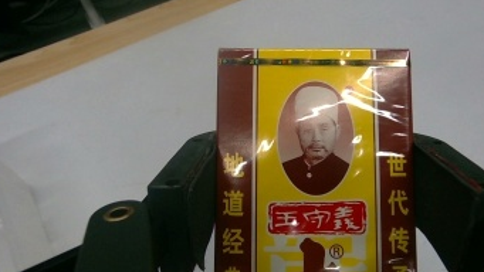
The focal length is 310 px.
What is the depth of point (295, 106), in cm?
8.9
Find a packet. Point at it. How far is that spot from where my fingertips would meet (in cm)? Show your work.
Where the fingertips would meet: at (308, 156), depth ≈ 11.4 cm
Packet: at (314, 238), depth ≈ 8.5 cm
Ahead = object depth − fingertip depth = 8.5 − 11.4 = -2.9 cm
Right of the fingertips ≈ -0.1 cm
Down from the fingertips ≈ 2.1 cm
Straight-line distance = √(ahead² + right² + down²) = √((-2.9)² + (-0.1)² + 2.1²) = 3.6 cm
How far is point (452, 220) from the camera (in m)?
0.073
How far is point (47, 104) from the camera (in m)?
0.284
